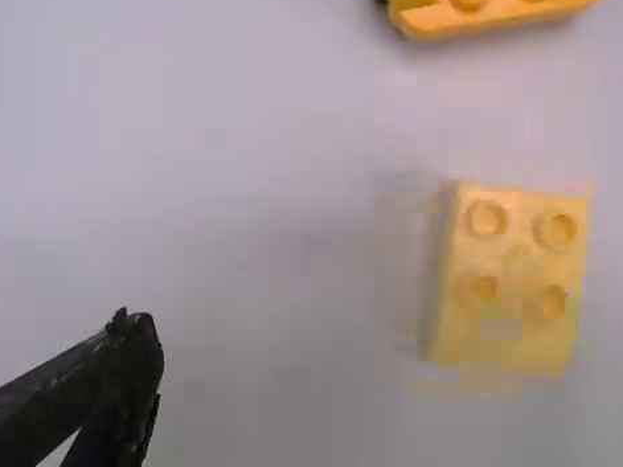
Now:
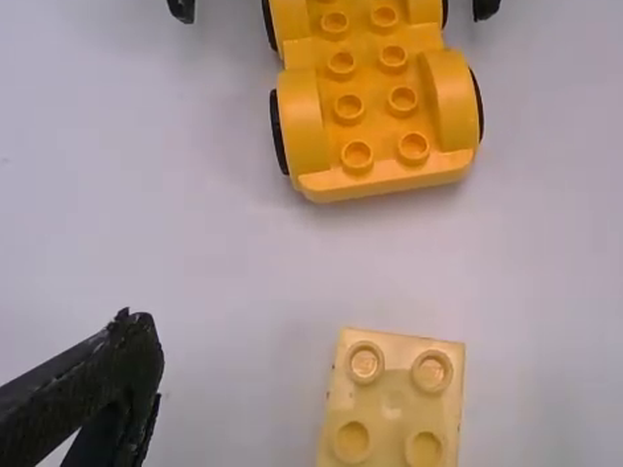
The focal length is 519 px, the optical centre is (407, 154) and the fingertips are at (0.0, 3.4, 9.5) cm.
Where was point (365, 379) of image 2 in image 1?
[488, 236]
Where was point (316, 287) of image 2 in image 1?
[417, 134]
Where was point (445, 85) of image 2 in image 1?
out of view
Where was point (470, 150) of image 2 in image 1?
out of view
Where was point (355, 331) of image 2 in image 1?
[475, 189]
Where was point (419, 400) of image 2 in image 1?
[545, 255]
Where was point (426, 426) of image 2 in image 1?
[552, 281]
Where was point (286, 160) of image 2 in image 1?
out of view
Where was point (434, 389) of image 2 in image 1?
[559, 245]
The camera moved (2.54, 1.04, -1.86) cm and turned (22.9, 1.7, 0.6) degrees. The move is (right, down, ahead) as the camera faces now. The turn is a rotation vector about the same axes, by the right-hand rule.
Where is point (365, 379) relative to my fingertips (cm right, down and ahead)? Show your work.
In image 1: (488, 236)
Lens distortion: small
With the camera's turn undone = (488, 236) rotated by (-22.9, -1.7, -0.6) degrees = (486, 475)
Disparity in x = 486 - 365 = 121 px
Pixels from centre = 486 - 407 = 79 px
Depth = (focal length * move right - pixels from centre * move ahead) / disparity = (519 * 2.54 - 79 * (-1.86)) / 121 = (1318.26 - (-146.94)) / 121 = 1465.2 / 121 = 12.1 cm
Right of the camera = (x - centre x) * depth / focal length = (365 - 407) * 12.1 / 519 = -1.0 cm
Down from the camera = (y - centre y) * depth / focal length = (379 - 154) * 12.1 / 519 = 5.2 cm
Offset = (right, down, depth) - fingertips = (-1.0, 5.2, 12.1) - (0.0, 3.4, 9.5) = (-1.0, 1.8, 2.6) cm
Would the fingertips close on that exact spot? no
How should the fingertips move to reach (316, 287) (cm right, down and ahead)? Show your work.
In image 1: (417, 134)
Lens distortion: small
With the camera's turn undone = (417, 134) rotated by (-22.9, -1.7, -0.6) degrees = (402, 350)
Disparity in x = 402 - 316 = 86 px
Pixels from centre = 402 - 407 = -5 px
Depth = (focal length * move right - pixels from centre * move ahead) / disparity = (519 * 2.54 - (-5) * (-1.86)) / 86 = (1318.26 - 9.3) / 86 = 1308.96 / 86 = 15.2 cm
Right of the camera = (x - centre x) * depth / focal length = (316 - 407) * 15.2 / 519 = -2.7 cm
Down from the camera = (y - centre y) * depth / focal length = (287 - 154) * 15.2 / 519 = 3.9 cm
Offset = (right, down, depth) - fingertips = (-2.7, 3.9, 15.2) - (0.0, 3.4, 9.5) = (-2.7, 0.5, 5.7) cm
Would the fingertips close on that exact spot? no
